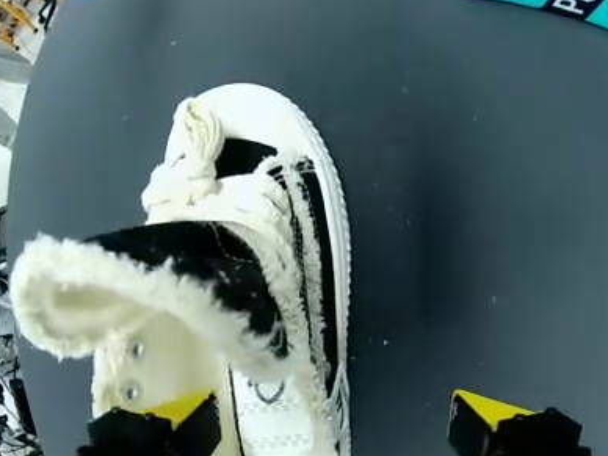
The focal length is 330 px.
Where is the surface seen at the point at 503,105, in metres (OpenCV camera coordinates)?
(0.137, -0.091, 0.190)

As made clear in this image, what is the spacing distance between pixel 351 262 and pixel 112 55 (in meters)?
0.293

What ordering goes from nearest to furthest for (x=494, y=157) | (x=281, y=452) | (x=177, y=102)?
(x=281, y=452), (x=494, y=157), (x=177, y=102)

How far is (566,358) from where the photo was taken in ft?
0.522

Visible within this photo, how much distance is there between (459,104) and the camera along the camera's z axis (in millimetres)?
194

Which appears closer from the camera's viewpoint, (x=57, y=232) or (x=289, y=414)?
(x=289, y=414)

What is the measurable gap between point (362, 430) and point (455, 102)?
0.223 m

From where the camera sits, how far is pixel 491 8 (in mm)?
203

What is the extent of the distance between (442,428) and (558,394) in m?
0.092

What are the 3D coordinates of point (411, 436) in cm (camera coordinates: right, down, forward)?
(6.6, 13.0, 16.8)

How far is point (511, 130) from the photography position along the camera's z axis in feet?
0.613

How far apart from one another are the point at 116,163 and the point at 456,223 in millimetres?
246

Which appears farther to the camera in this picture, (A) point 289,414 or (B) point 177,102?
(B) point 177,102

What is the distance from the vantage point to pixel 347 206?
19.4 cm

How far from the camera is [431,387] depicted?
0.563 ft

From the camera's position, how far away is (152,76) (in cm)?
23.3

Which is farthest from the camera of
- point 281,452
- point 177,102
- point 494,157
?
point 177,102

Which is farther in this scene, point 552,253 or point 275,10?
point 275,10

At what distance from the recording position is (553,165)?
0.589 ft

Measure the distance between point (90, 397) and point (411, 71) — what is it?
0.351 m

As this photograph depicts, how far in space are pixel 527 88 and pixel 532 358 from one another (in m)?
0.195

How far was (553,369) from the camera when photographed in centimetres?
16.0

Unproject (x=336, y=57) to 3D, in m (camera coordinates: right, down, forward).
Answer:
(0.020, -0.122, 0.210)
